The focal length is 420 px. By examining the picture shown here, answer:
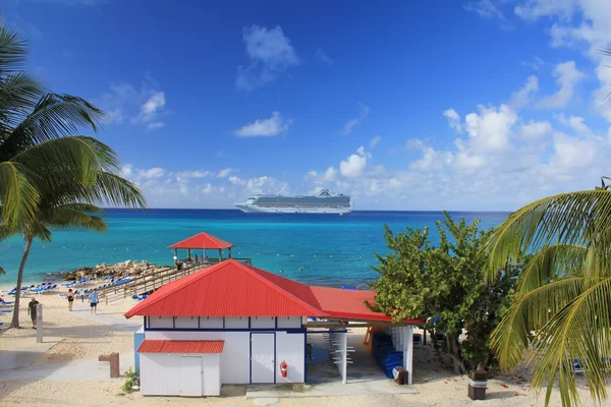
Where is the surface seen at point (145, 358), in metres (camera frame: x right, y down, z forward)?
(-4.37, 4.23, 11.57)

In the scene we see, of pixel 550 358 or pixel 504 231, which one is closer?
pixel 550 358

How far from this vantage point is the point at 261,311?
39.4 feet

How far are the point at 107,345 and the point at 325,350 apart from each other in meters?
8.24

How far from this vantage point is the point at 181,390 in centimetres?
1155

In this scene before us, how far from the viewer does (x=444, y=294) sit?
12.4 metres

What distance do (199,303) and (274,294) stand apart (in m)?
2.17

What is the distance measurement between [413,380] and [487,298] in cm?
338

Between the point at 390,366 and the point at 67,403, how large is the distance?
9.04 metres

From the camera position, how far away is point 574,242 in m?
5.54

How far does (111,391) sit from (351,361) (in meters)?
7.02

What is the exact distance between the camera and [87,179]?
365 inches

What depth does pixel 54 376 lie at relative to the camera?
41.5ft

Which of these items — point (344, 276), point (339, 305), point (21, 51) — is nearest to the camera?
point (21, 51)

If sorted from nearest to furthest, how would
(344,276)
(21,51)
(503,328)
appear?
(503,328), (21,51), (344,276)

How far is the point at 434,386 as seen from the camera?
12570mm

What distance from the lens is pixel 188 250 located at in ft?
102

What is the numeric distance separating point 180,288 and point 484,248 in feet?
29.8

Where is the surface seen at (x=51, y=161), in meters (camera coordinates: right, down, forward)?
(-5.97, -0.99, 9.98)

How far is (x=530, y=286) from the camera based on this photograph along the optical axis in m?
7.45

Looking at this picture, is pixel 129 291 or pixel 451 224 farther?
pixel 129 291

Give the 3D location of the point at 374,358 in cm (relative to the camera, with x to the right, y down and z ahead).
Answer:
(244, 550, 1505)
